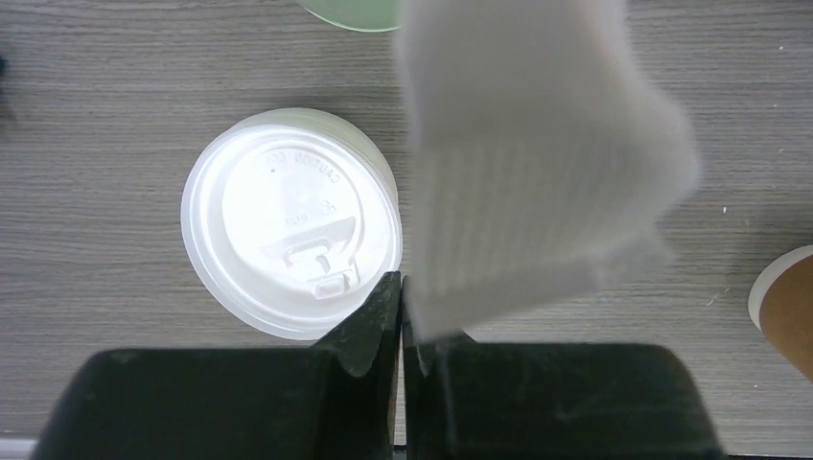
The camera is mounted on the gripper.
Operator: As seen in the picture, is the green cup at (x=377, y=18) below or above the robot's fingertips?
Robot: Above.
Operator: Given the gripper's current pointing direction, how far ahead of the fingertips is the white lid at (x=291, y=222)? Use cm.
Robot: About 3.5 centimetres.
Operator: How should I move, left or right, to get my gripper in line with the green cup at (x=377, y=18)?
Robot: Left.
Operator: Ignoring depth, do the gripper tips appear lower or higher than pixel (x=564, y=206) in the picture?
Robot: Lower.
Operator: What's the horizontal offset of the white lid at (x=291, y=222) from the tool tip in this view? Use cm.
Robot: 4.6 centimetres to the left.
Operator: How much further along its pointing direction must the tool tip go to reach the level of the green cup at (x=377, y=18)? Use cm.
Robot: About 11.6 centimetres.
